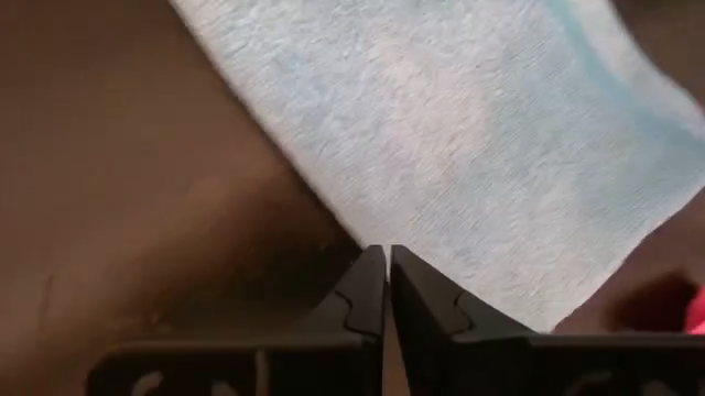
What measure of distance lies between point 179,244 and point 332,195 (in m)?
0.057

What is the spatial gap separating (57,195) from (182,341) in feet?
0.383

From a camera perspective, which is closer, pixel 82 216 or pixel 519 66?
pixel 82 216

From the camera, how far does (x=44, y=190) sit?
4.57 inches

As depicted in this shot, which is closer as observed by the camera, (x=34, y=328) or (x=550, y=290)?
(x=34, y=328)

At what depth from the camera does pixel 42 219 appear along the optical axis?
0.116 meters

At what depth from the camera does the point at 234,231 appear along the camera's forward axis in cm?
12.9

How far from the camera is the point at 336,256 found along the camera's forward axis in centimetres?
13.7

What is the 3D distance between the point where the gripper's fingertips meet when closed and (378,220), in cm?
2.9

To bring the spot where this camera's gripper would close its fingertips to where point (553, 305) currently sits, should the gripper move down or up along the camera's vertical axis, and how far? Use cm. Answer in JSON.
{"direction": "down", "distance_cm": 2.7}

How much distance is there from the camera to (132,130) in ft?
0.403

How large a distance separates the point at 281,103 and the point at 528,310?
133mm

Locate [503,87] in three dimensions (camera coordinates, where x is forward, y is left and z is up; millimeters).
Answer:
(148, -62, 48)

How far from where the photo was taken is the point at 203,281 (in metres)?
0.126

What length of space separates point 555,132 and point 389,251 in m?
0.092

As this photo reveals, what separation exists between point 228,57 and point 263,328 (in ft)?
0.322

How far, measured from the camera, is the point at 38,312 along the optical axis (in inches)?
4.50

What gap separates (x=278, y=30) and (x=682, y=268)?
0.222 metres

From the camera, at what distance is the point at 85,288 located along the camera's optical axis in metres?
0.117

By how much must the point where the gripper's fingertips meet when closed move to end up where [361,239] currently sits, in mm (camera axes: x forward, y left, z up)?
(27, 8, 5)

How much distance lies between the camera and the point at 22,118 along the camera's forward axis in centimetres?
11.6

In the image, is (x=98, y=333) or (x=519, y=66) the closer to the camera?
(x=98, y=333)

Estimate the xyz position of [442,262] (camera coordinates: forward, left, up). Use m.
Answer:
(0.143, -0.035, -0.024)

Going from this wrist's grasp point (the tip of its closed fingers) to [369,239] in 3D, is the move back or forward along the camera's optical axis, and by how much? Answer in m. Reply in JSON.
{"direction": "forward", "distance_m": 0.027}

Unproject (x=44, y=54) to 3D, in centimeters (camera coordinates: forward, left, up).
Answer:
(11.8, 10.4, 4.9)
